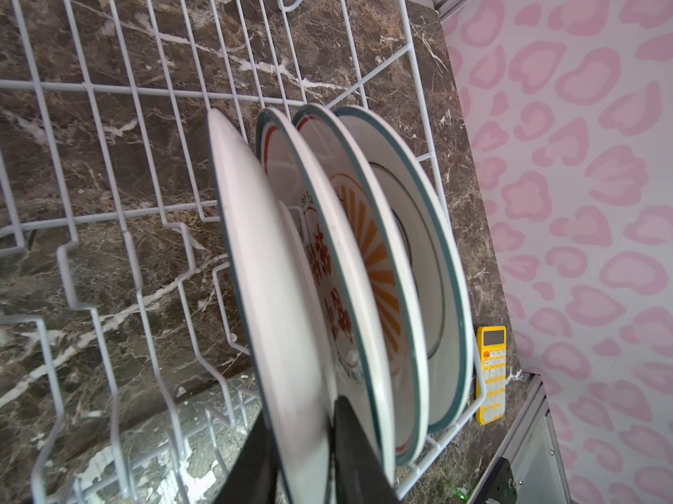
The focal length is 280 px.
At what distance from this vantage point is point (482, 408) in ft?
1.529

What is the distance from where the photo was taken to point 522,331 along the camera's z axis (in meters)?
0.662

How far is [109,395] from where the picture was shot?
0.175 meters

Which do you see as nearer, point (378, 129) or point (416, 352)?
point (416, 352)

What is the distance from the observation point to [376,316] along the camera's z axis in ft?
0.270

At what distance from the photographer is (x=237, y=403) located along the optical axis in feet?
0.755

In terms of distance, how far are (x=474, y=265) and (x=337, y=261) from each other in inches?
19.58

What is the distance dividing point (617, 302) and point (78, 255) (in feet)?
2.474

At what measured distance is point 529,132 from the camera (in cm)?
55.8

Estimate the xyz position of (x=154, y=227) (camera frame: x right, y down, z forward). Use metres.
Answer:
(-0.140, -0.018, 0.202)

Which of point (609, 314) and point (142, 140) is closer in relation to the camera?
point (142, 140)

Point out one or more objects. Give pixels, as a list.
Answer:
- end plate (274,284)

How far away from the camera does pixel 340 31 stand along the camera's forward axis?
1.181ft

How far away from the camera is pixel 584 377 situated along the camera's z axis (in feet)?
1.997

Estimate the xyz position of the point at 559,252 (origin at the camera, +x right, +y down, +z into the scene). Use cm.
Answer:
(41.0, 0.1, 57.9)

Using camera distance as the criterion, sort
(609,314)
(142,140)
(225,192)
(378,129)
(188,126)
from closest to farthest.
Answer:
1. (225,192)
2. (378,129)
3. (142,140)
4. (188,126)
5. (609,314)

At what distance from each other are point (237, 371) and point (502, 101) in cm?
63.0

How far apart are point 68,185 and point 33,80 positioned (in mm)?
67
